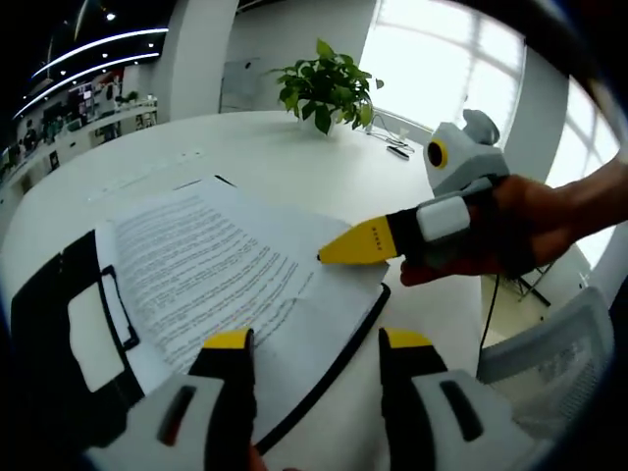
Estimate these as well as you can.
1. Of the spot at (444, 257) and the spot at (328, 212), which lies nearer to the camera? Use a full sentence.
Of the spot at (444, 257) and the spot at (328, 212), the camera is closer to the spot at (444, 257).
2. Would you say the spot at (216, 318) is behind the spot at (198, 349), depth-wise, from the camera's view?
yes
3. Tell me the distance from the viewpoint to the spot at (449, 354). Use a full sentence.
The depth of the spot at (449, 354) is 5.9 inches.
4. distance from the spot at (449, 354) to the spot at (328, 212)? Use a full sentence.
distance from the spot at (449, 354) to the spot at (328, 212) is roughly 9.5 inches
